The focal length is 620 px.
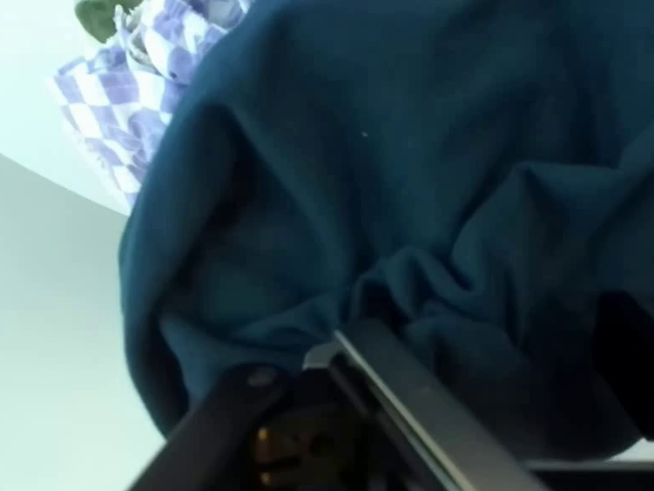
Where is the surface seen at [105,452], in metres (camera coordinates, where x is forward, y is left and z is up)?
(0.923, 0.315, -0.297)

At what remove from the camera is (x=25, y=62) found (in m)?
0.565

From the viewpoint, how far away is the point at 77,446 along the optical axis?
91.8 centimetres

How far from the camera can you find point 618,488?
88mm

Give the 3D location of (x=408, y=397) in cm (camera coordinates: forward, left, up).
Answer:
(9.8, -1.3, -2.4)

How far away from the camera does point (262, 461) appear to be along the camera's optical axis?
0.112 metres

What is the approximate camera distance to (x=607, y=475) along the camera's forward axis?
3.57 inches

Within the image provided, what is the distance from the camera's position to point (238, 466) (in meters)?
0.104

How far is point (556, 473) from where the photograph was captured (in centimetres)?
9.1

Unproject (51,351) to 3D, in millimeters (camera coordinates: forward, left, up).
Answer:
(952, 402, -156)

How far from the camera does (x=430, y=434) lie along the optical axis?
0.089 m

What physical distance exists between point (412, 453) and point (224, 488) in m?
0.029

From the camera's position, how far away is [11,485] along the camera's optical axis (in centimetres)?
88.8
